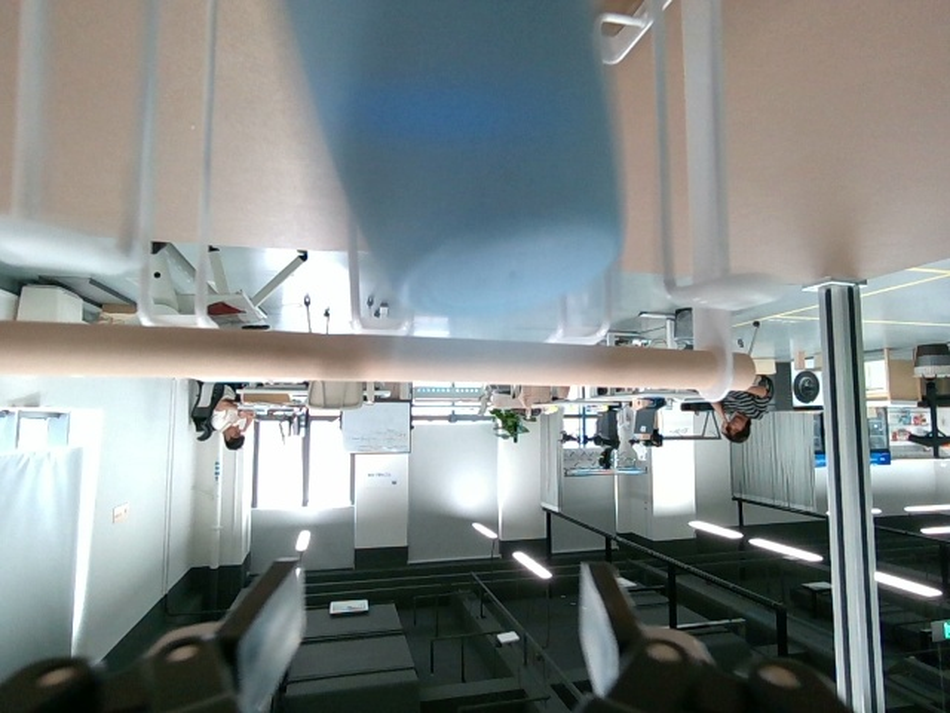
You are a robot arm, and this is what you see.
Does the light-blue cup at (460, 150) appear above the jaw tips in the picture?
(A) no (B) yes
B
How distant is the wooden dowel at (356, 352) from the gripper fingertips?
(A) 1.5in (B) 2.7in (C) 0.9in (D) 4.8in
B
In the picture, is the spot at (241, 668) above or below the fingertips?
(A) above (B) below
B
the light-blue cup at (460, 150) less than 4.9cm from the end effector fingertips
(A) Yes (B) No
B
